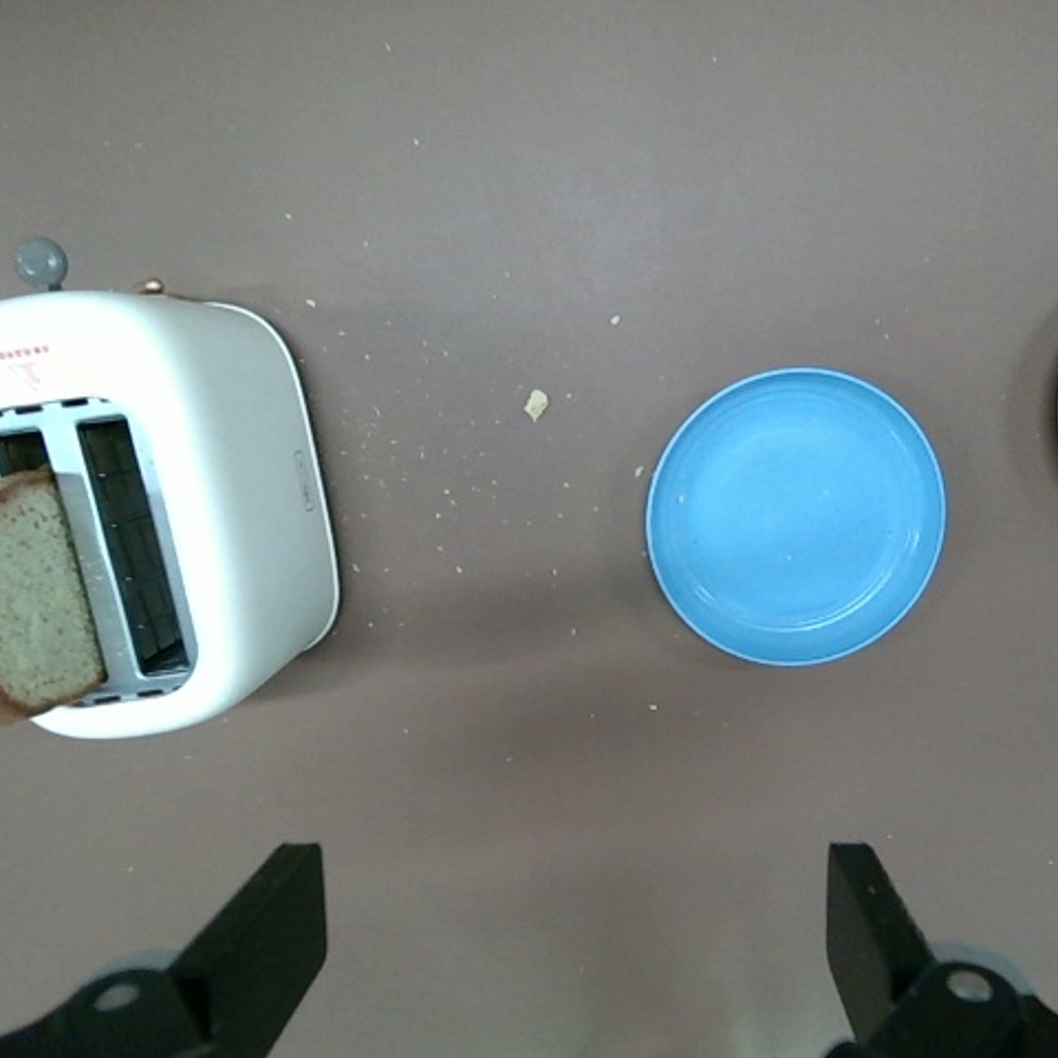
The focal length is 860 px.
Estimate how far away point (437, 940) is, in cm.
63.5
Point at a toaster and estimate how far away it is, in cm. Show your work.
Location: (164, 408)
Edges: (83, 291), (191, 723)
Size in the image = √((191 - 83)² + (723 - 291)²) = 445 px
True size ≈ 21.5 cm
Distance from the camera = focal length · true size / size in the image = 860 · 21.5 / 445 = 41.6 cm
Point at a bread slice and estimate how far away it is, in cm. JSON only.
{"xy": [12, 638], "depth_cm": 37.0}
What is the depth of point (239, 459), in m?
0.441
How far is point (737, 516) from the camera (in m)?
0.577
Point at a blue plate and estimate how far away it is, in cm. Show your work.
Location: (794, 508)
Edges: (646, 516), (944, 516)
Size in the image = 944 - 646 = 298 px
True size ≈ 19.9 cm
Distance from the camera = focal length · true size / size in the image = 860 · 19.9 / 298 = 57.4 cm
